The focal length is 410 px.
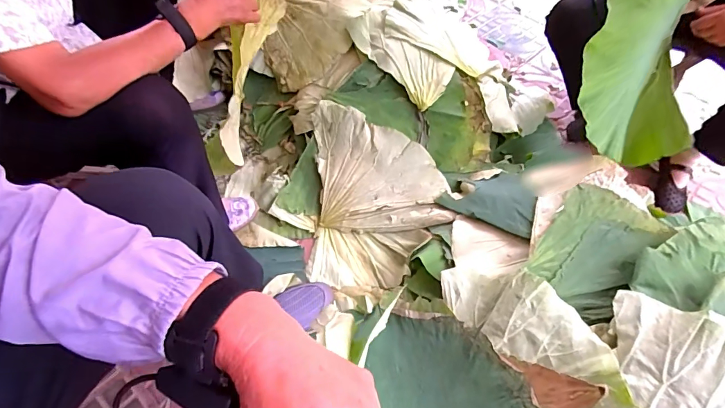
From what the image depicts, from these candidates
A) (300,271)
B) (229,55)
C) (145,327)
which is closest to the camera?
(145,327)

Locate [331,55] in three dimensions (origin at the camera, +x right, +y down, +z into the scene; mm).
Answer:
(-83, -398, 1095)

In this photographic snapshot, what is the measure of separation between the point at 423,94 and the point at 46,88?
28.80 inches

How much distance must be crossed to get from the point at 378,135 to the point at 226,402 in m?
0.793

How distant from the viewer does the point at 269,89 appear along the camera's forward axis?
1.163 m

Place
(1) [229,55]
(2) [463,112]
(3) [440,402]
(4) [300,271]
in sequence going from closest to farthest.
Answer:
(3) [440,402], (4) [300,271], (2) [463,112], (1) [229,55]

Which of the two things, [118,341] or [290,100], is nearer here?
[118,341]

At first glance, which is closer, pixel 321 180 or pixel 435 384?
pixel 435 384

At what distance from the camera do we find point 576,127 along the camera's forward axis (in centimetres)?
130.5

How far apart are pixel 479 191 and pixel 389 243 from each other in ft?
0.775

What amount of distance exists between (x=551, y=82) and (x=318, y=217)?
103.0 centimetres

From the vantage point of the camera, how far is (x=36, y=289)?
10.62 inches

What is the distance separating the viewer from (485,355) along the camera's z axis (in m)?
0.705

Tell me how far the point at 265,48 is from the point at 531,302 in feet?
2.867

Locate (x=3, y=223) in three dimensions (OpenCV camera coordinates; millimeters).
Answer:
(-239, 13, 272)

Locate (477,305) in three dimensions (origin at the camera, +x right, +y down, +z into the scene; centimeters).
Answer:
(21.4, 18.8, 75.9)

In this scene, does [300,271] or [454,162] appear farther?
[454,162]

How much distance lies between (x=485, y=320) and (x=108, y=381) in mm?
689

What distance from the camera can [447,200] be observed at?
0.945 meters

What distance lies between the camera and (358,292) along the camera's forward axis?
85.9 centimetres

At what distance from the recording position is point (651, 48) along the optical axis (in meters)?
0.878

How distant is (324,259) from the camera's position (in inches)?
36.73

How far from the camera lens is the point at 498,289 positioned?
75.8 centimetres
